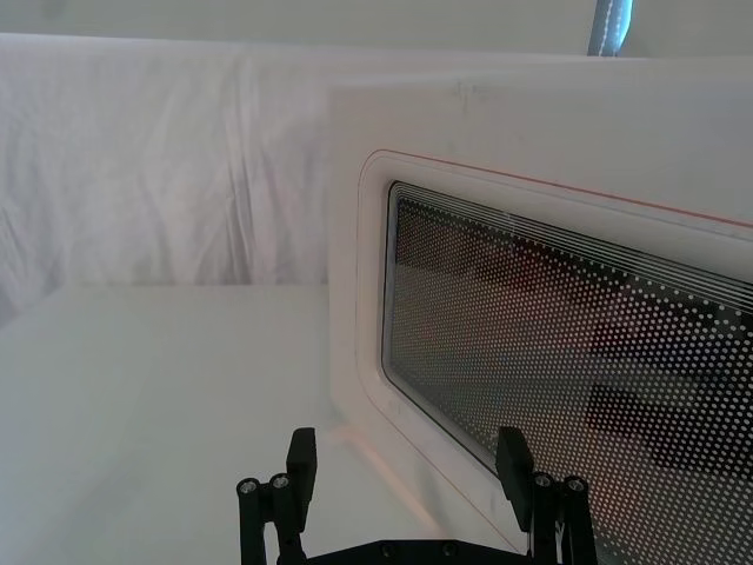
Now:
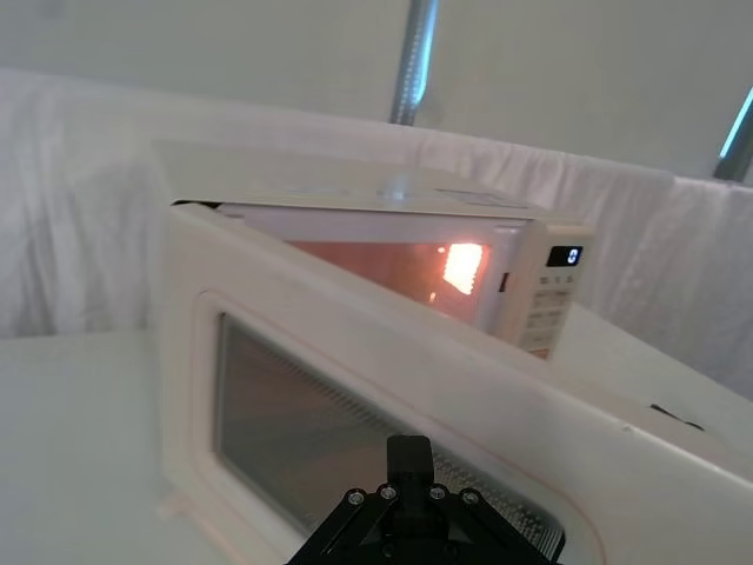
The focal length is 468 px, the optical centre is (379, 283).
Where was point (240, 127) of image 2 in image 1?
[419, 72]
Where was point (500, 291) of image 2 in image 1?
out of view
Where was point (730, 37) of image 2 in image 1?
out of view
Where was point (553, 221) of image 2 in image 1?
out of view
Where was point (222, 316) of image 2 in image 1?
[392, 185]
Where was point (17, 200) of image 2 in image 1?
[223, 161]
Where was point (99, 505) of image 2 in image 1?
[272, 425]
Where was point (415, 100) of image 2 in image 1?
[618, 40]
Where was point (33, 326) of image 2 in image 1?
[235, 280]
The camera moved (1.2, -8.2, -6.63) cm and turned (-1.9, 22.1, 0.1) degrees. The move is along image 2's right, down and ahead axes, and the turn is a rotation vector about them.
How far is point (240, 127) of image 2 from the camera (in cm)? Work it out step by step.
Match in image 1: (419, 72)
Lens distortion: small
With the camera's turn undone = (419, 72) rotated by (1.9, -22.1, -0.1) degrees = (233, 43)
Shift in y = 43 - 127 = -84 px
Pixels from centre = 43 - 283 = -240 px
Depth = (focal length * move down - pixels from centre * move ahead) / shift = (468 * (-8.2) - (-240) * (-6.63)) / (-84) = (-3837.6 - 1591.2) / (-84) = -5428.8 / (-84) = 64.6 cm
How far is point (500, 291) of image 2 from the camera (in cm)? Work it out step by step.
Match in image 1: out of view, so can't triangulate
Depth ≈ 51.0 cm
